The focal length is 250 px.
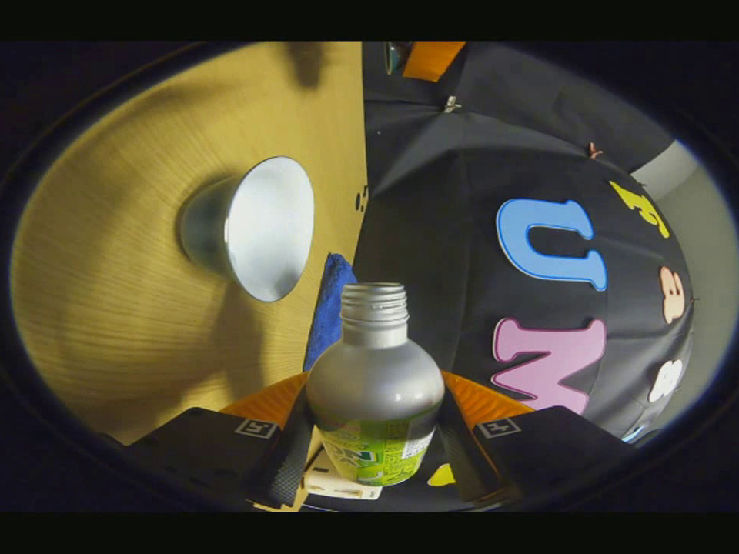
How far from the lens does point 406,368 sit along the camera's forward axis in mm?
94

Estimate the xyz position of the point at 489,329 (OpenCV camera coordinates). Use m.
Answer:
(0.279, 0.137, 0.502)

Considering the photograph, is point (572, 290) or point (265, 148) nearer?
point (265, 148)

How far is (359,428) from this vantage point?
8.7 cm

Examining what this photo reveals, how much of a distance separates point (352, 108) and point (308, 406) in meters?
0.444

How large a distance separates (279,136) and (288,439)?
22.5cm

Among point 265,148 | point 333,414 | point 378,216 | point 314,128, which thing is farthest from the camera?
point 378,216

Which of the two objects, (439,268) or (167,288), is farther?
(439,268)

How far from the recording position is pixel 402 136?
1.788 feet

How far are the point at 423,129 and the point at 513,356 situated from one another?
67.6 cm

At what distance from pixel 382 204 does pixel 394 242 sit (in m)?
0.123

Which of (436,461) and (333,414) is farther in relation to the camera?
(436,461)

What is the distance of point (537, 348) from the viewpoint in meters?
0.446

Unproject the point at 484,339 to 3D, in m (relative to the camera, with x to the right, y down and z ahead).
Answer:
(0.264, 0.162, 0.497)

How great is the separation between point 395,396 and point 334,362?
1.21 inches

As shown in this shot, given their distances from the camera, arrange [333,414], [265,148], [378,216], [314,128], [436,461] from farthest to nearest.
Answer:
1. [378,216]
2. [436,461]
3. [314,128]
4. [265,148]
5. [333,414]

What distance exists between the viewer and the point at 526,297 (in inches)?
20.07

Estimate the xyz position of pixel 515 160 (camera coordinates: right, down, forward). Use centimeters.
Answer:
(35.3, -32.9, 45.3)

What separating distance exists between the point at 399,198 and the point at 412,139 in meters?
0.193

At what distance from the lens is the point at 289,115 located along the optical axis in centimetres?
16.0

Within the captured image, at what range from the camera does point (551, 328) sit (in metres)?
0.487

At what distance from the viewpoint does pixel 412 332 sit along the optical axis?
0.568m

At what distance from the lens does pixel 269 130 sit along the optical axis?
0.142 m
